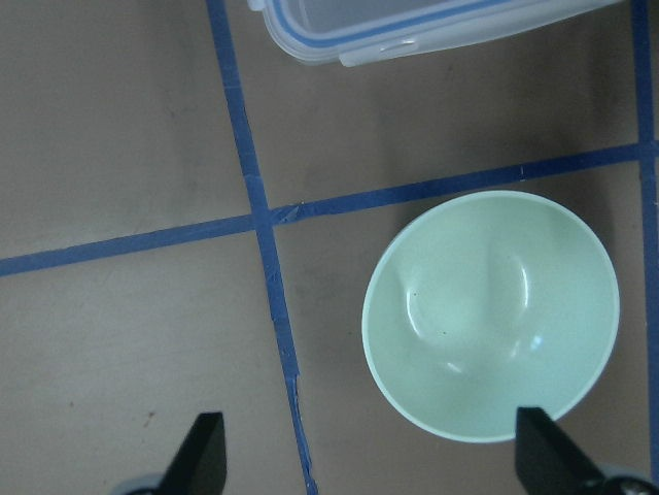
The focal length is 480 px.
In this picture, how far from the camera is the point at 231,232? Approx. 28.7 cm.
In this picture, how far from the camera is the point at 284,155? Approx. 27.9 cm.
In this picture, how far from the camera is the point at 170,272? Approx. 29.0 cm.
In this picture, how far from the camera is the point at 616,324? Approx. 25.1 cm.
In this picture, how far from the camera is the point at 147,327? Approx. 29.6 cm.
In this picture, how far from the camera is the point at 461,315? Approx. 30.0 cm.
